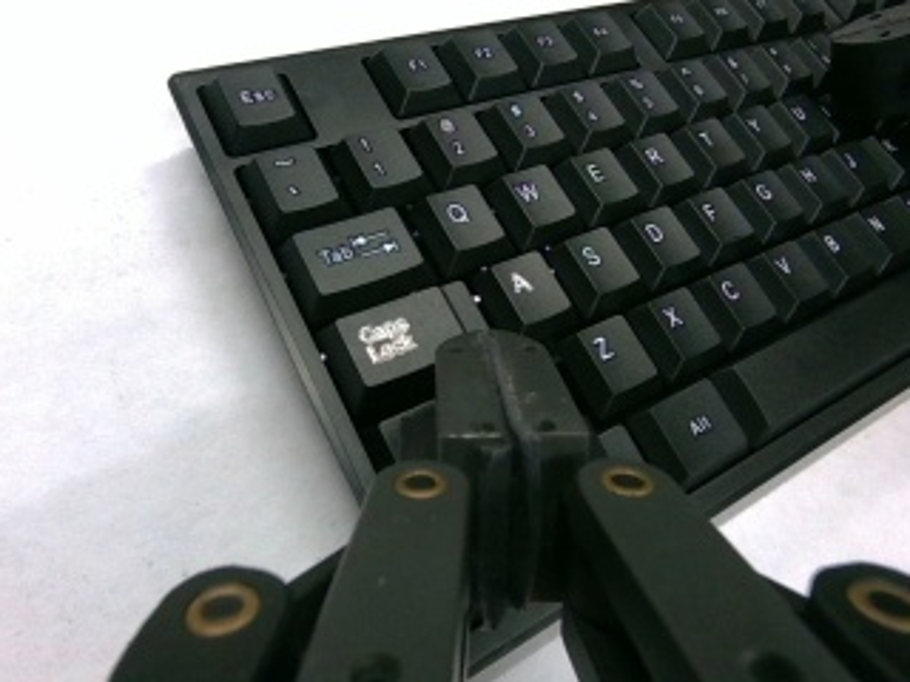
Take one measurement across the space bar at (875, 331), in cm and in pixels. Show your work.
Actual size ≈ 1.7 cm
Endpoints: (857, 299), (894, 362)
Size in pixels = sqrt((894 - 857)^2 + (362 - 299)^2) = 73 px
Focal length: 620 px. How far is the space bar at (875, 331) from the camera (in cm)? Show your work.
Depth = focal length * actual size / size in pixels = 620 * 1.7 / 73 = 14.4 cm
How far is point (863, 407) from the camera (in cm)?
13.7
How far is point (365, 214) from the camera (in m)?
0.122
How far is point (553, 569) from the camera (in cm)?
7.5
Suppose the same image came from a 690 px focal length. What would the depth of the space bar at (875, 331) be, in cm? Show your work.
Depth = focal length * actual size / size in pixels = 690 * 1.7 / 73 = 16.1 cm
